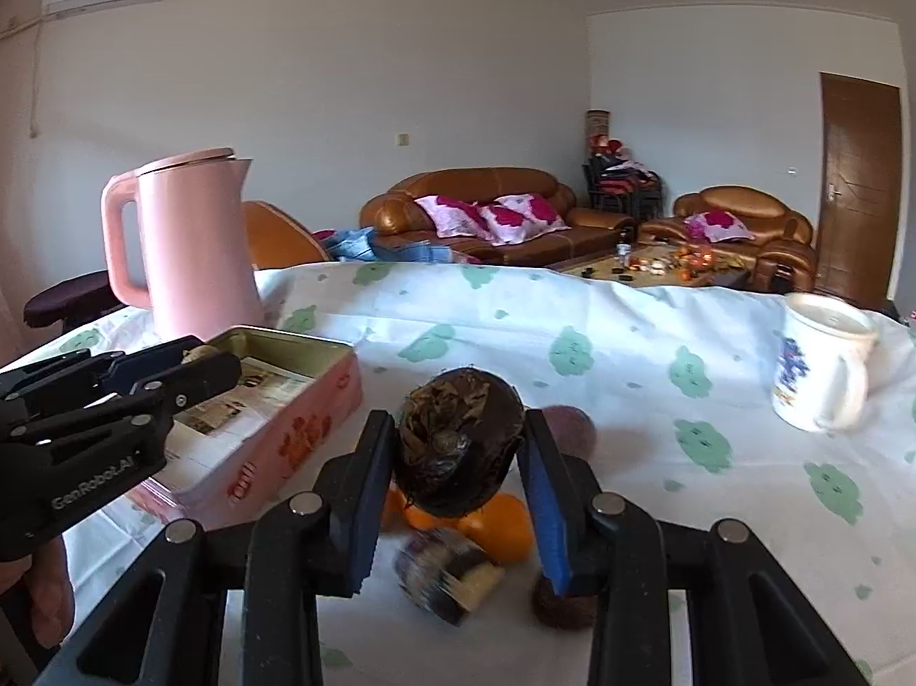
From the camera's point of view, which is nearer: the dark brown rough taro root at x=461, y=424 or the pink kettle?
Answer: The dark brown rough taro root.
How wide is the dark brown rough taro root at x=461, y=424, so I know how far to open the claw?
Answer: 3.1 cm.
